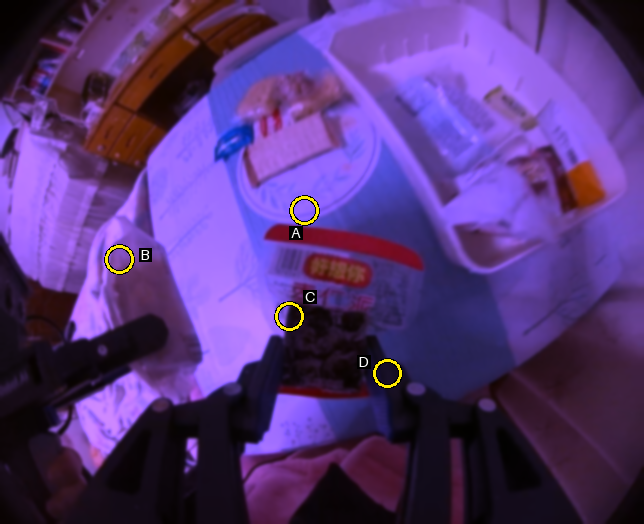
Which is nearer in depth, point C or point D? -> Point D.
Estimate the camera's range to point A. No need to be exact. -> Roughly 282 mm.
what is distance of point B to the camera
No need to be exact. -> Roughly 99 mm.
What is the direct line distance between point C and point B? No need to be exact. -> Roughly 100 mm.
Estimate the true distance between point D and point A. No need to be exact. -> Roughly 229 mm.
